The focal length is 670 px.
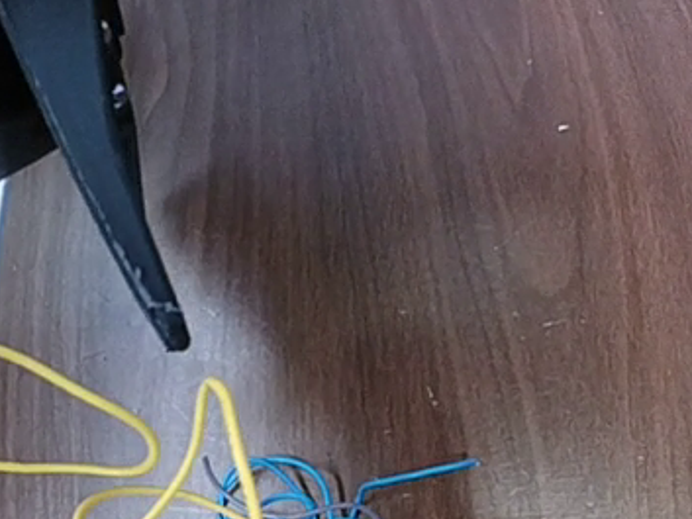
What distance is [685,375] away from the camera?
0.24 metres

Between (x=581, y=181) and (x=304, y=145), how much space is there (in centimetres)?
12.6

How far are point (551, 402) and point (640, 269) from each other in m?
0.07

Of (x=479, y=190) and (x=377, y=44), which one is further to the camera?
(x=377, y=44)

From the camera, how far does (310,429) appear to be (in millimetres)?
257

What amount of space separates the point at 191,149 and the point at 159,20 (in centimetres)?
9.7

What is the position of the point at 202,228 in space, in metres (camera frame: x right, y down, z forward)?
(-0.066, -0.014, 0.300)

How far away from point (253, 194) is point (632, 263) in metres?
0.17

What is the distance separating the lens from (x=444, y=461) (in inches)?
9.60

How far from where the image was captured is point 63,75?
10.5 centimetres

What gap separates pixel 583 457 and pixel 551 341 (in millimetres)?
47

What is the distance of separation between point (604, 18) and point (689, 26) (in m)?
0.04

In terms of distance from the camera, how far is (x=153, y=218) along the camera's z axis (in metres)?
0.31

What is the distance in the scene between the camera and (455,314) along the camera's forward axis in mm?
263

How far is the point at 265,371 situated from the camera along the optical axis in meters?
0.27

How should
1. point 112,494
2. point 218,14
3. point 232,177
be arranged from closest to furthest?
point 112,494, point 232,177, point 218,14

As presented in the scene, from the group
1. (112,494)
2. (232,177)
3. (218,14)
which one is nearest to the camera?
(112,494)

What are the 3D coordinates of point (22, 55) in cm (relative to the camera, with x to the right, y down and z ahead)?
(-5.6, -3.6, 10.4)

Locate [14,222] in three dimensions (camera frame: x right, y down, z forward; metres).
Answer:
(-0.177, -0.019, 0.326)

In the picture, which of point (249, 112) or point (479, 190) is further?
point (249, 112)

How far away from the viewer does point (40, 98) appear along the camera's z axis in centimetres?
10.5

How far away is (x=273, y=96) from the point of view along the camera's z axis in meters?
0.32

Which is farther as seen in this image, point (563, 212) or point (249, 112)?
point (249, 112)
